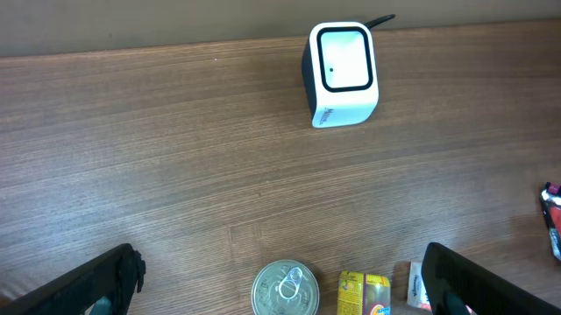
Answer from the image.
**to get to the can at (x=285, y=291), which way does the gripper go and how far on each axis
(in millimetres) Tell me briefly.**
About 5mm right, 198mm down and 145mm forward.

